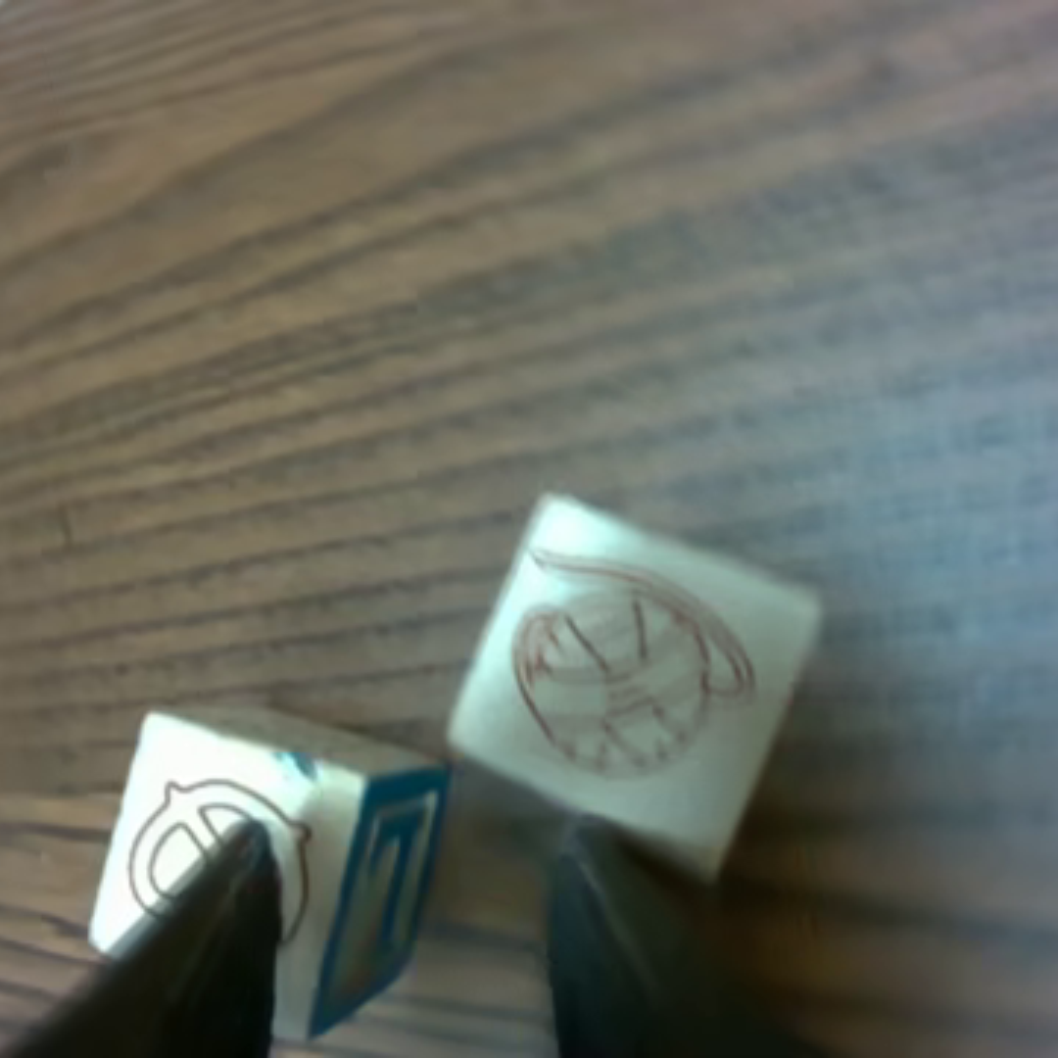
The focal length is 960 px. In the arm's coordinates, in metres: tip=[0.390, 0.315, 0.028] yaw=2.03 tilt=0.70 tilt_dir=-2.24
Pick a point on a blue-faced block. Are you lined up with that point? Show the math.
Blue-faced block: at (368, 877)
Spot straight below the gripper: (497, 833)
Error right in the picture ~ -0.009 m
Error up in the picture ~ -0.003 m
Picture right, in the arm's axes = (cos(yaw), sin(yaw)) = (cos(2.03), sin(2.03)) = (-0.443, 0.896)
Picture up, in the arm's axes = (-sin(yaw), cos(yaw)) = (-0.896, -0.443)
Move = error right * picture right + error up * picture up = -0.009 * (-0.443, 0.896) + (-0.003) * (-0.896, -0.443) = (0.007, -0.007) m
Goal = tip + move = (0.390, 0.315) + (0.007, -0.007) = (0.397, 0.308) m
Length of the move = sqrt(0.007**2 + (-0.007)**2) = 0.010 m
Lined up (within 0.02 m)? 0.010 < 0.02, so yes
